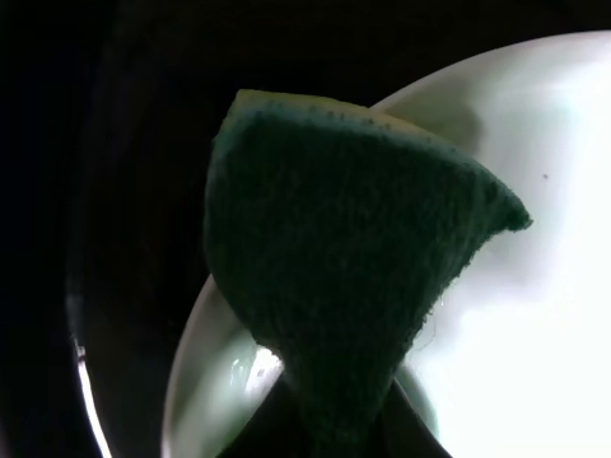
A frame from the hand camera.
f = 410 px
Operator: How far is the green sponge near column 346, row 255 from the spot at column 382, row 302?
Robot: 11 mm
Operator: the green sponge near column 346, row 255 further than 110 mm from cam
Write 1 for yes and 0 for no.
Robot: 0
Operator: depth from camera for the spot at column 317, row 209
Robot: 73 mm
